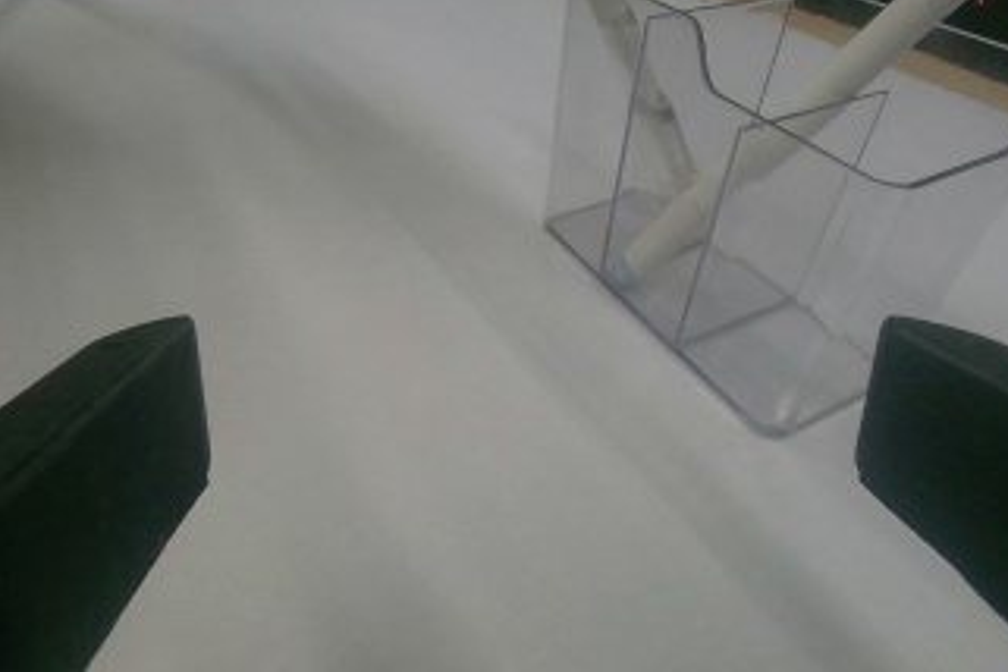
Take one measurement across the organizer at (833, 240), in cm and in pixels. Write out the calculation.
Physical size ≈ 12.8 cm
Edge pixels: (556, 128), (961, 264)
Size in the image = √((961 − 556)² + (264 − 128)²) = 427 px
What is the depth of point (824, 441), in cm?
19.9
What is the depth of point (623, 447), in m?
0.20
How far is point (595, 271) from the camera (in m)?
0.25
